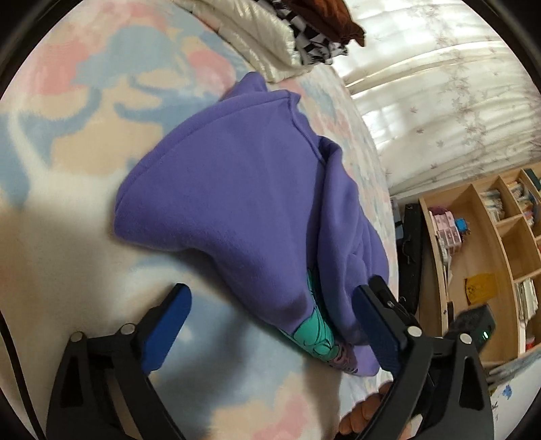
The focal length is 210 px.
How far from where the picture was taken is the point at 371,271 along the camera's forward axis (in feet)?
0.954

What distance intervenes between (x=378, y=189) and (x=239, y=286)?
846 millimetres

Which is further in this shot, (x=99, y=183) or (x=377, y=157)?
(x=377, y=157)

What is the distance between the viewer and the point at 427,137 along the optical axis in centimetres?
98.2

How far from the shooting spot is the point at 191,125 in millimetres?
107

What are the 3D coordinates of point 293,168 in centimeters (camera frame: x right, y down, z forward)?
(2.4, -5.9, 19.5)

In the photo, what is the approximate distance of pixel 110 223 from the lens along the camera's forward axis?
84mm

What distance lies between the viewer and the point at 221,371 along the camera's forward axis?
0.106 metres

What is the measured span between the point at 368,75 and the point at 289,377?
145.2 cm

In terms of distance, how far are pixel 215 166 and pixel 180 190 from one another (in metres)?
0.030

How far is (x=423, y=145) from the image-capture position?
1.013 metres

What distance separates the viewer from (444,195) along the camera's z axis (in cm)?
110.6

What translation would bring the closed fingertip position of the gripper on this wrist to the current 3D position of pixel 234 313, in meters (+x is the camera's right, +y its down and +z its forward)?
(-0.023, 0.022, 0.001)

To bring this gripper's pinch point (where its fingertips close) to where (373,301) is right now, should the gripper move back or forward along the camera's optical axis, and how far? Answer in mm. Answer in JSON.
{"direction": "back", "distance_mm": 39}

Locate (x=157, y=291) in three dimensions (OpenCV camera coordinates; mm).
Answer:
(-59, 33, 96)

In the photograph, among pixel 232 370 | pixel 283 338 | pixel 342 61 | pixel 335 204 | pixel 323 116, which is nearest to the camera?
pixel 232 370

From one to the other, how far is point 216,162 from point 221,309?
91 mm

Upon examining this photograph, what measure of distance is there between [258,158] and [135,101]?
10.3 cm

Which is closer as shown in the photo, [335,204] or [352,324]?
[352,324]

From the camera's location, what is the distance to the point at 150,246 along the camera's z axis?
9.0 centimetres

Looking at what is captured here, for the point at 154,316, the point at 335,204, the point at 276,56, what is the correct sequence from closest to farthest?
the point at 154,316 < the point at 335,204 < the point at 276,56

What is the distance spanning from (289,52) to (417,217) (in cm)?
132.2

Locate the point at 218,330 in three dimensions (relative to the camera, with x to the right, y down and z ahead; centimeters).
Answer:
(-3.2, 6.4, 11.8)

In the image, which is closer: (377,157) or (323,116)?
(323,116)

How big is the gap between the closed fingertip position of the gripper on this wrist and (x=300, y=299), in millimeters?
25

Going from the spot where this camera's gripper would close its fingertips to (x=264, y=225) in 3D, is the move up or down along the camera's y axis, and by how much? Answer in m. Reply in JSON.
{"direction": "up", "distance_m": 0.037}

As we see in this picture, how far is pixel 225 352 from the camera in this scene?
0.115 meters
